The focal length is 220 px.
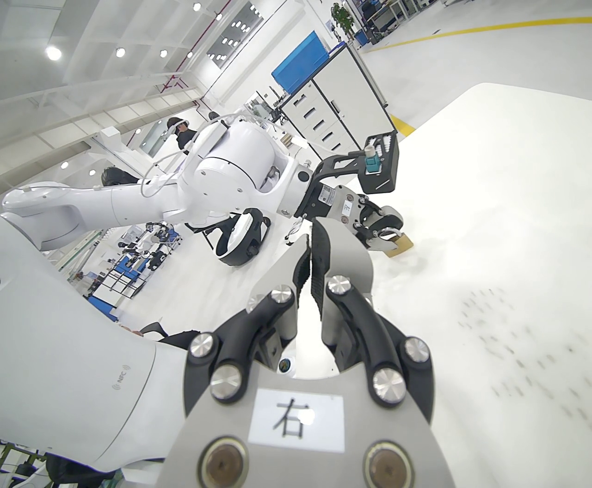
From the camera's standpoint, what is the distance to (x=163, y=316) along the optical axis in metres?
3.375

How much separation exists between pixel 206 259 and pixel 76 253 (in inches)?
116.14

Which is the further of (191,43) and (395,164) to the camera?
(191,43)

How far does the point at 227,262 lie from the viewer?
2.780 m

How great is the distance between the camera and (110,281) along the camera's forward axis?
453.1 centimetres

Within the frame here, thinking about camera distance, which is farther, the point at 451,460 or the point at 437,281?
the point at 437,281

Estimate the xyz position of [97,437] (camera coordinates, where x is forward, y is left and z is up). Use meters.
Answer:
(0.288, 0.316, -0.317)

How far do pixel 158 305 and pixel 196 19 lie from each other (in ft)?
21.444

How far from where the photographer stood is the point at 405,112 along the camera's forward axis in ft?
7.661

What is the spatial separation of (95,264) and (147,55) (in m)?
4.769

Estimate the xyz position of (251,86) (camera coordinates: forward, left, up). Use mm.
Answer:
(5672, 1288, 3953)

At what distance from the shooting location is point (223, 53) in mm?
5370

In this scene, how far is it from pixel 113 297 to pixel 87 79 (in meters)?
4.448

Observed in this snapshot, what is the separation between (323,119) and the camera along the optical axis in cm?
213.8

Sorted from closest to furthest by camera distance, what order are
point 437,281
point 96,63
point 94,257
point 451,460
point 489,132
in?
point 451,460, point 437,281, point 489,132, point 96,63, point 94,257

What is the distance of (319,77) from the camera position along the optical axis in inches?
76.06

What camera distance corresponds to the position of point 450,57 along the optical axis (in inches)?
92.23

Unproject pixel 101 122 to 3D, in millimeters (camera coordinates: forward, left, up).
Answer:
(4251, 4242, 2372)

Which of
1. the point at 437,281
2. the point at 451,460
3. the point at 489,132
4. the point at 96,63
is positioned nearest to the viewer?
the point at 451,460

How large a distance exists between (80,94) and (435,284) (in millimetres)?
6149

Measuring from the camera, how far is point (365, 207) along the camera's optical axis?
1.052 ft

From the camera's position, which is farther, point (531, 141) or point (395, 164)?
point (531, 141)

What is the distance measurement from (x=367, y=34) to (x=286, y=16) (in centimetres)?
206.9
